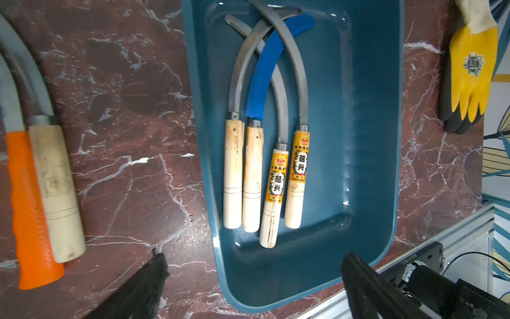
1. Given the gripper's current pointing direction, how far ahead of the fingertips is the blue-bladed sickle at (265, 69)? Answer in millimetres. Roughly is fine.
Around 187 millimeters
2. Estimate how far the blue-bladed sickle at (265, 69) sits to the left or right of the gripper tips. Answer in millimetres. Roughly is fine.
13 millimeters right
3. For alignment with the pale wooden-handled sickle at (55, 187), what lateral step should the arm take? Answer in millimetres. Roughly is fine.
192 millimeters left
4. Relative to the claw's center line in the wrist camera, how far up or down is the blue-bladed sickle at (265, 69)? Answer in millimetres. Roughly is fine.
81 millimeters up
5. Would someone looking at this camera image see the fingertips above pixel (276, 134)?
No
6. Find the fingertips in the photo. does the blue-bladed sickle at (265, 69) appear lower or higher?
Higher
